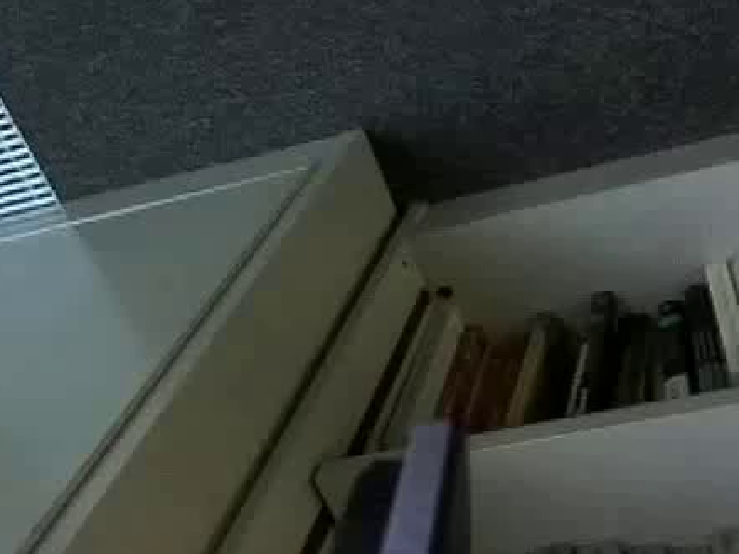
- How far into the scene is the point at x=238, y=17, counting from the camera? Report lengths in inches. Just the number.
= 41.1
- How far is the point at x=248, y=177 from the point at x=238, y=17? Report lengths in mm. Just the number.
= 138
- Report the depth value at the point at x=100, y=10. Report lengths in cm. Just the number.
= 107.9
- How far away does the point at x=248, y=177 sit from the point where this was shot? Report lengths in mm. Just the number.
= 1067
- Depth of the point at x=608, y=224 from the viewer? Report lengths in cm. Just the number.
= 95.8
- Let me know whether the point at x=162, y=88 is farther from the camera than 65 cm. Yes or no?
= yes
